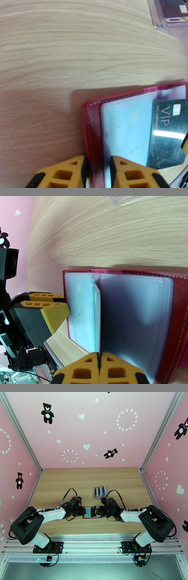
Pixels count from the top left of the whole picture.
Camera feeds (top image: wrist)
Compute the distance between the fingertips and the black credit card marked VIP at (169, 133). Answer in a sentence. The distance separating the black credit card marked VIP at (169, 133) from the fingertips is 7.6 cm.
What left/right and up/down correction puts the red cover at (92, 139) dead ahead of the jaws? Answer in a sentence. Before approaching the red cover at (92, 139), the arm must first move 0.5 cm left and 2.0 cm up.
